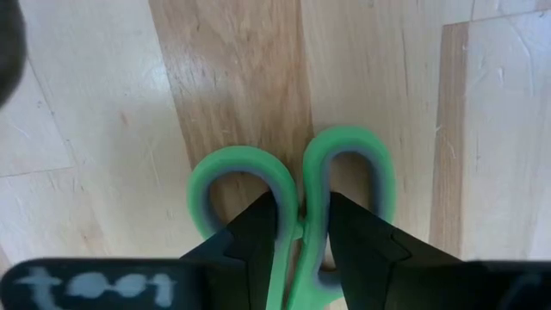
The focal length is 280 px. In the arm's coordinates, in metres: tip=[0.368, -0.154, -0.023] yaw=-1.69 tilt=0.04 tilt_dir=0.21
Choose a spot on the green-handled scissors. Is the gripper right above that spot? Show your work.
Green-handled scissors: pixel (296, 207)
Going straight down, the gripper lands at: (303, 206)
Gap right in the image: about -0.003 m
Gap up in the image: about 0.010 m
Image right, in the arm's axes = (cos(yaw), sin(yaw)) = (cos(-1.69), sin(-1.69)) = (-0.119, -0.993)
Image up, in the arm's axes = (-sin(yaw), cos(yaw)) = (0.993, -0.119)
Move = gap right * image right + gap up * image up = -0.003 * (-0.119, -0.993) + 0.010 * (0.993, -0.119) = (0.010, 0.002) m
New position = tip + move = (0.368, -0.154) + (0.010, 0.002) = (0.378, -0.152) m
Distance to move = sqrt(0.010^2 + 0.002^2) = 0.010 m
Lined up (within 0.02 m)? 0.010 < 0.02, so yes
